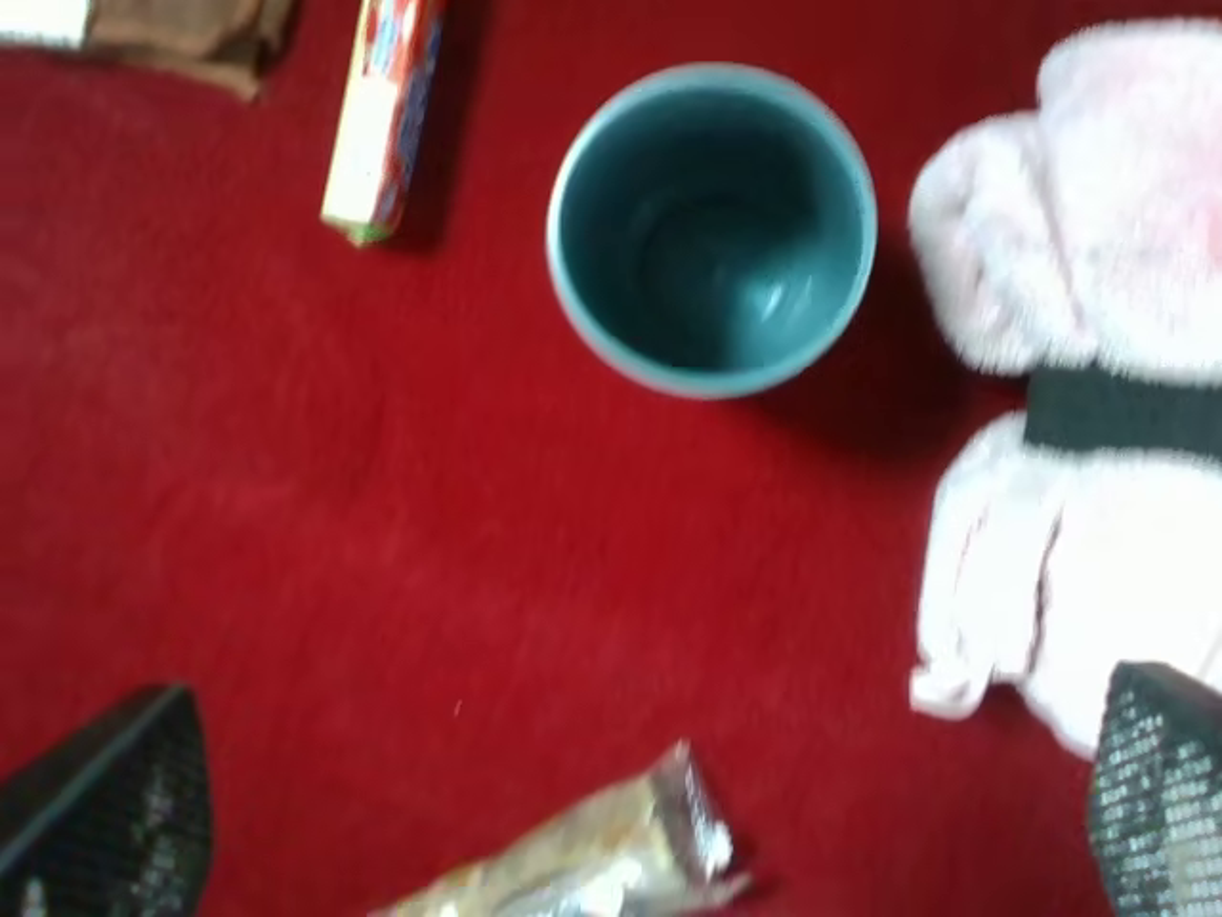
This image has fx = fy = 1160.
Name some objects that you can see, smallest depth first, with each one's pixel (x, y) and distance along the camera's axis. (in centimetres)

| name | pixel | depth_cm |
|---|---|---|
| white plush toy | [1074, 241] | 29.5 |
| clear plastic snack wrapper | [653, 843] | 35.2 |
| teal cup | [711, 228] | 36.3 |
| brown package | [233, 65] | 37.1 |

